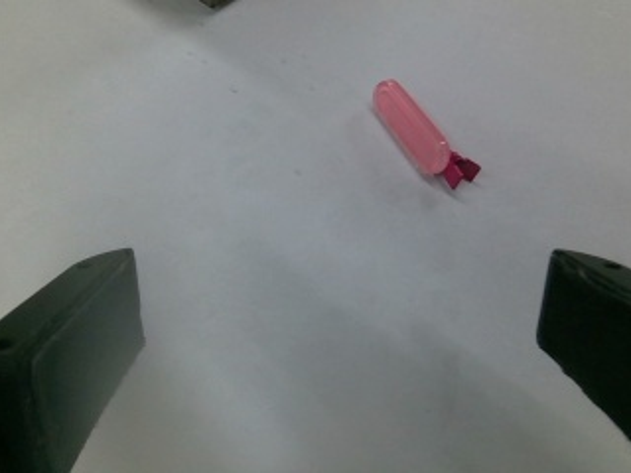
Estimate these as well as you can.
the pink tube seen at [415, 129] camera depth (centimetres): 16.0
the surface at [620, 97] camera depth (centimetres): 17.3
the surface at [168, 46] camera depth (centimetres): 20.6
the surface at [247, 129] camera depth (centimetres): 17.9
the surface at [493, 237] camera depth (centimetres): 14.9
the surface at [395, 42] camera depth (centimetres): 19.6
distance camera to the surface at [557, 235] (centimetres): 14.8
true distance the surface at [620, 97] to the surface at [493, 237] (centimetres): 8.5
